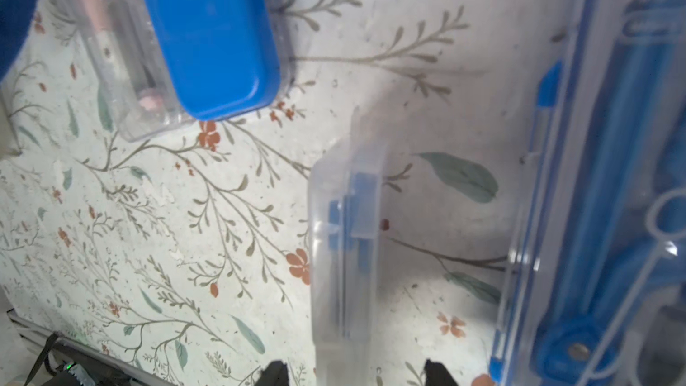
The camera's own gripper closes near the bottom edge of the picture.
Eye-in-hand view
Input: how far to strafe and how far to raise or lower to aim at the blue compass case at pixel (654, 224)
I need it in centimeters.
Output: 6.7 to the right and 5.4 up
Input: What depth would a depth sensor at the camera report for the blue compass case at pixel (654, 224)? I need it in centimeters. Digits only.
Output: 6.9
